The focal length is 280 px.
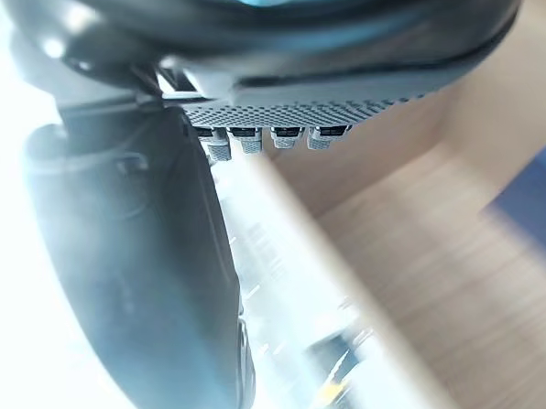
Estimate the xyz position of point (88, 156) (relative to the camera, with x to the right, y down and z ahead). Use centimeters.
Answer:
(-3.0, -0.8, 4.5)

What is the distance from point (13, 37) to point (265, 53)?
42 mm

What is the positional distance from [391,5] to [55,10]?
0.046 m

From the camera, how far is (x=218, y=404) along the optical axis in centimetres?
7.2

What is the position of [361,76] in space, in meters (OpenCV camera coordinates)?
(0.016, -0.023, 0.051)

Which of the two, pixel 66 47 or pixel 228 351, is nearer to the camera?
pixel 66 47

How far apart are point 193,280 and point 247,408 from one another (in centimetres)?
5.4

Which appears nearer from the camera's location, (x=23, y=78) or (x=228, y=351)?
(x=23, y=78)

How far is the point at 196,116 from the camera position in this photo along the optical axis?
71 millimetres

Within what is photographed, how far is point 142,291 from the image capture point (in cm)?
5.4

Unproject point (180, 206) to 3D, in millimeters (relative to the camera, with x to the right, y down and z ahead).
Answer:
(-18, 0, 55)

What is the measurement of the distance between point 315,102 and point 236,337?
65mm

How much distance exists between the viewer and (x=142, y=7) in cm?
3.8

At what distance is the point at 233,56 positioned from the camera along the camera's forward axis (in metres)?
0.045

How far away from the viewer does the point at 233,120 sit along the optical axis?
75 mm

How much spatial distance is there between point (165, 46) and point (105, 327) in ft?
0.168

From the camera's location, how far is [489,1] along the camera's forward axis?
0.136 ft

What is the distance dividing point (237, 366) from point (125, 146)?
0.064 m

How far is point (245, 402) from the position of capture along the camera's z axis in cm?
8.2

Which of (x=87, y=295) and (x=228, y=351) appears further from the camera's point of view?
(x=228, y=351)

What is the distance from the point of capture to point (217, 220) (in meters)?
0.070
